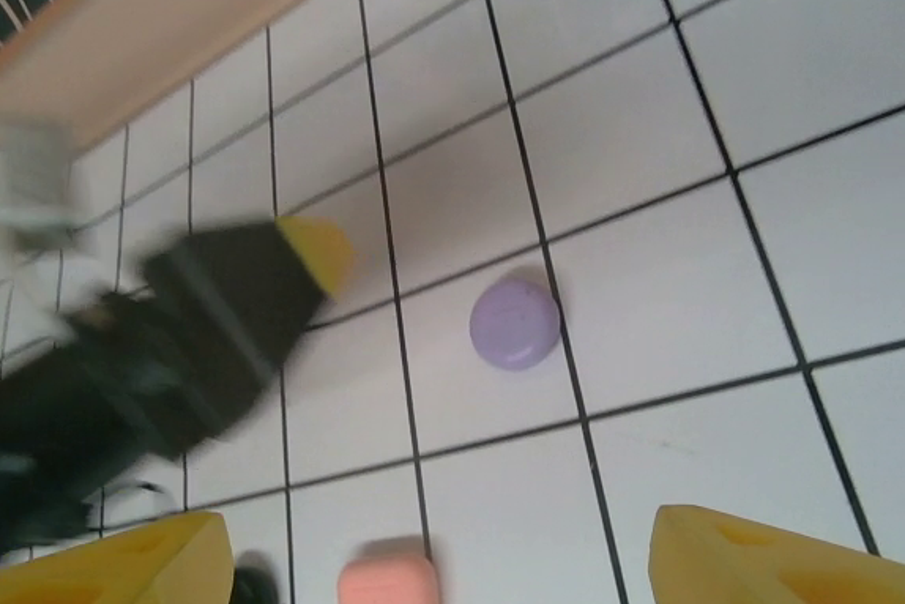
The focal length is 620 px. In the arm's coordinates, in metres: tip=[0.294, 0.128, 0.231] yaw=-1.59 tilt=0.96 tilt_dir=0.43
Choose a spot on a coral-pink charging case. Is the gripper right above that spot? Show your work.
Coral-pink charging case: pixel (388, 595)
Where the gripper would land: (709, 540)
Error right in the picture ~ -0.155 m
Error up in the picture ~ -0.024 m
Picture right, in the arm's axes = (cos(yaw), sin(yaw)) = (cos(-1.59), sin(-1.59)) = (-0.019, -1.000)
Picture up, in the arm's axes = (-sin(yaw), cos(yaw)) = (1.000, -0.019)
Move = error right * picture right + error up * picture up = -0.155 * (-0.019, -1.000) + (-0.024) * (1.000, -0.019) = (-0.021, 0.155) m
Goal = tip + move = (0.294, 0.128) + (-0.021, 0.155) = (0.273, 0.283) m
Length of the move = sqrt((-0.021)**2 + 0.155**2) = 0.156 m
Lined up (within 0.02 m)? 0.156 >= 0.02, so no
